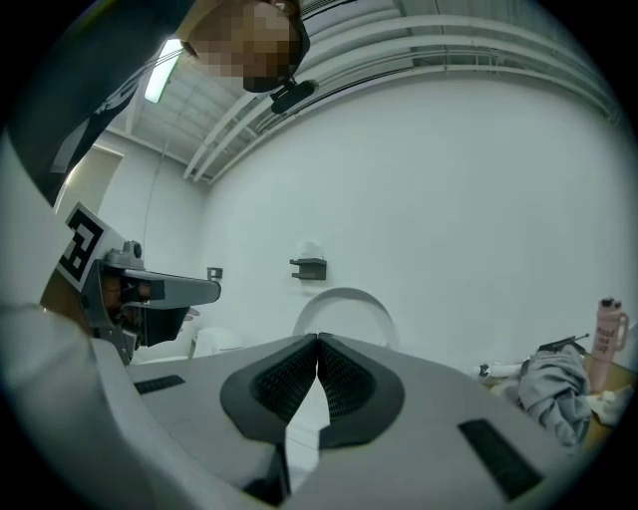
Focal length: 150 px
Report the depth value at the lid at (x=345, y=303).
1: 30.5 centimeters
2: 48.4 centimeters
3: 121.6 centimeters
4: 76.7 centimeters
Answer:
2
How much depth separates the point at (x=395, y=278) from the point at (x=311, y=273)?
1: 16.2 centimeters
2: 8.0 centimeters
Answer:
1
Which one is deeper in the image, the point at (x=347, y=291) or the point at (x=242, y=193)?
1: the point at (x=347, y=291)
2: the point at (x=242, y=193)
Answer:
2
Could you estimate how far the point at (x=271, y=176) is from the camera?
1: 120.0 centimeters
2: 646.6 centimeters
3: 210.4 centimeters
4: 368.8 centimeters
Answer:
1
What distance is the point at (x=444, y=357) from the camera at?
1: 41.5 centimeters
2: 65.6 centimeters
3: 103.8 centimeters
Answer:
1
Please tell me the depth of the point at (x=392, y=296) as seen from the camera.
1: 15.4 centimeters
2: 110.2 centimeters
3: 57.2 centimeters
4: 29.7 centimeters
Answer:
3
